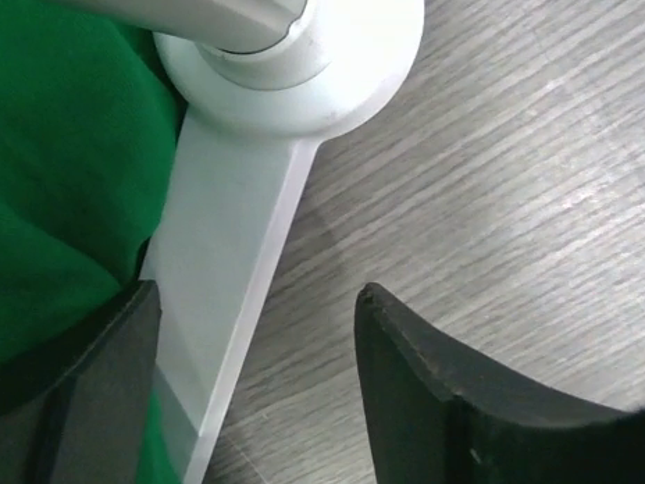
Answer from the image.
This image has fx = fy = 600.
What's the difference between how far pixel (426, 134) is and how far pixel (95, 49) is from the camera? 2.7cm, approximately.
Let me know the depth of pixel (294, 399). Its depth is about 17.7cm.
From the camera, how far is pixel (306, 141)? About 13.0cm from the camera.
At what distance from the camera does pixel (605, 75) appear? Around 15.4cm.
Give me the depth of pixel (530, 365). Close to 17.2cm.
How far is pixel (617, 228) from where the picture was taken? About 16.3cm.
